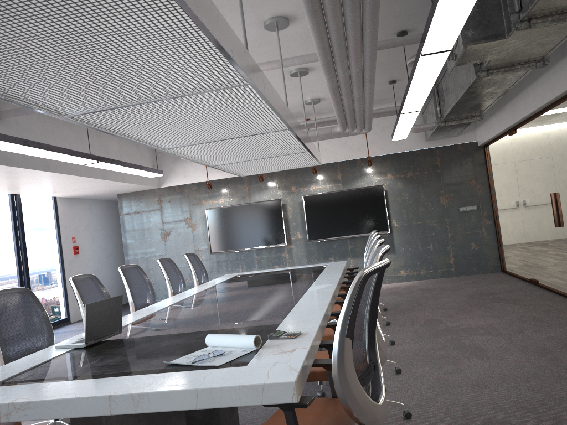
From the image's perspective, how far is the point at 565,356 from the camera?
13.4 feet

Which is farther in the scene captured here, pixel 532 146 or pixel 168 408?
pixel 532 146

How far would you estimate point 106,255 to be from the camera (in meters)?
11.5

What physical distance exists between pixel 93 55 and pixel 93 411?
1.65 m

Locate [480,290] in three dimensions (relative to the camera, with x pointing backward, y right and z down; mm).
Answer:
(-7684, 3080, 1217)

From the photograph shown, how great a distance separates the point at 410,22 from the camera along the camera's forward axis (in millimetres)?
5225

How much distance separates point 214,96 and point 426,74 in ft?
5.89

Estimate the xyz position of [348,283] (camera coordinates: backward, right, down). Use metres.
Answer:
(-5.74, 0.75, 0.83)

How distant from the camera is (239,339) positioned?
2613mm

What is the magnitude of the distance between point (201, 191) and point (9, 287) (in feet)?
12.9

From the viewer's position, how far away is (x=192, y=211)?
34.0 feet

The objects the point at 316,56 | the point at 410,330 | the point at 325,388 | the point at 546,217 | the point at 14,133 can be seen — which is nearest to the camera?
the point at 325,388

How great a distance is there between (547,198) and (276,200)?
4971 mm

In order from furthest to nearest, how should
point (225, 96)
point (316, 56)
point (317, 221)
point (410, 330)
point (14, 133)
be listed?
point (317, 221) → point (14, 133) → point (410, 330) → point (316, 56) → point (225, 96)

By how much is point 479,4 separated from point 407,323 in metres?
3.66

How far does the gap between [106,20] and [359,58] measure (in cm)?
289

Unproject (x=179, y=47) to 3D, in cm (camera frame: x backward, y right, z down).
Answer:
(-244, -52, -82)

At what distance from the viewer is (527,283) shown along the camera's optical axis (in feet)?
25.5

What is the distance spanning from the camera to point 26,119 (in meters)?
6.48

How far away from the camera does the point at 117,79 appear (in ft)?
9.15

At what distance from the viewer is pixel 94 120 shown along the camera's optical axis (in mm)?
3586

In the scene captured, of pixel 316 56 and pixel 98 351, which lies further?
pixel 316 56

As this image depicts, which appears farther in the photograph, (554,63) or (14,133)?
(14,133)
